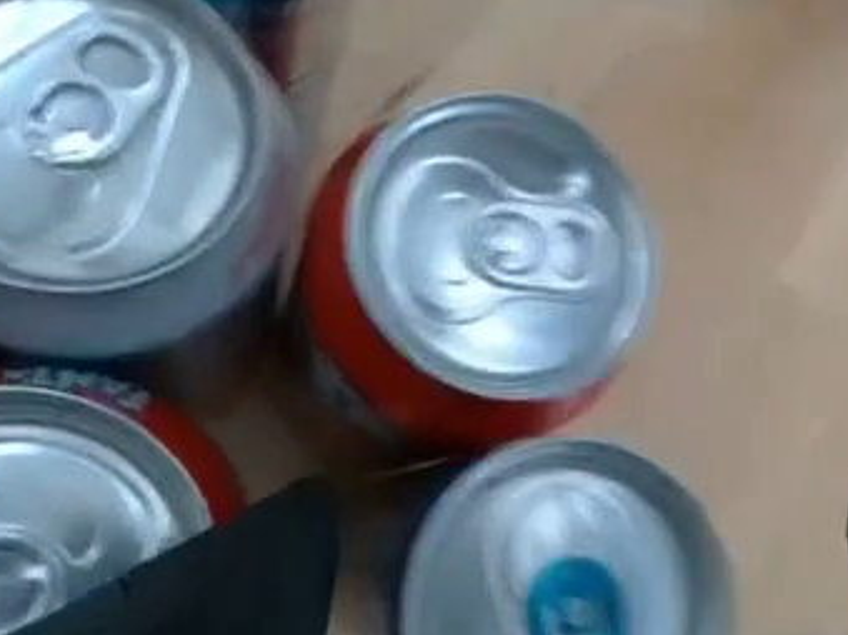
- fingertips to the red can at (481, 248), forward component along the approach axis only? [inches] Just the number.
= 1.5
- How far should the fingers shift up or down, in the wrist frame, to be in line with the red can at (481, 248)? [inches]
= up by 1.2
- If the gripper were to line up with the red can at (481, 248), would it shift left or right?
= left
